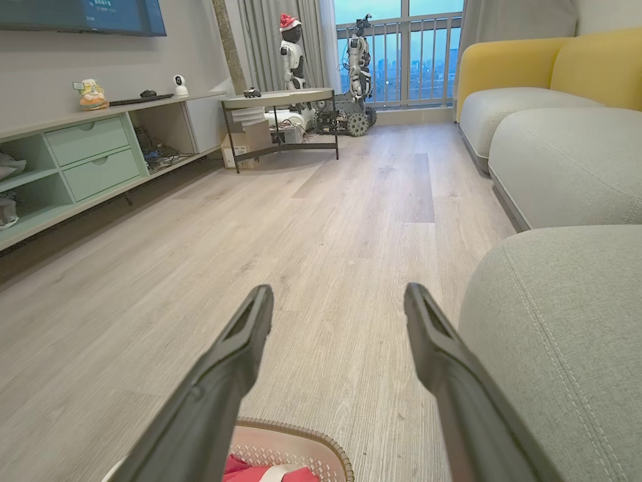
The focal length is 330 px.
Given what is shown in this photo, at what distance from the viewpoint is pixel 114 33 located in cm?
208.2

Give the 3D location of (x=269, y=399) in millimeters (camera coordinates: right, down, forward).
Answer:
(-108, 333, 707)

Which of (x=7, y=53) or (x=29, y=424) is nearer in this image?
(x=29, y=424)

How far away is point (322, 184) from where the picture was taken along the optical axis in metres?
1.974

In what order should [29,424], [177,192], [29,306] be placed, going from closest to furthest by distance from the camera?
[29,424] → [29,306] → [177,192]

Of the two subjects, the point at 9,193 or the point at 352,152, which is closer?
the point at 9,193

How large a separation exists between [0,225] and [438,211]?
5.822 ft

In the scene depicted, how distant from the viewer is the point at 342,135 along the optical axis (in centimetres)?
334.5

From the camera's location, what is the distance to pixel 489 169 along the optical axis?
1.606 metres

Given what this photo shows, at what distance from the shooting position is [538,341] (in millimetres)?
324

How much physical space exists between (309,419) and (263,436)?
0.588 ft

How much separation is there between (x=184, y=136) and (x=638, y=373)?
7.901ft

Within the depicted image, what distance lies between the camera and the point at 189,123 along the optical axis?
2.166 m

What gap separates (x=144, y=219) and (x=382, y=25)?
3.224 metres

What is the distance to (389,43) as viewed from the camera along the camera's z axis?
11.789 feet

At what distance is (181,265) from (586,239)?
4.026 feet

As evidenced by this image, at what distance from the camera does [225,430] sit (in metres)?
0.082

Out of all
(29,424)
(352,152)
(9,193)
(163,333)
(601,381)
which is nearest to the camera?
(601,381)

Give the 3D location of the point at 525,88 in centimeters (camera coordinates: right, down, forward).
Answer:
(132.3, -98.5, 209.1)

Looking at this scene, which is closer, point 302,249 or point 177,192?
point 302,249

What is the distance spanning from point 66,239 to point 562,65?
3154 mm

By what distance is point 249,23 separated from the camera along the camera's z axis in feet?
11.329

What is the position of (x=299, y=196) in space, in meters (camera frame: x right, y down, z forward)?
(-0.112, -0.240, 1.833)
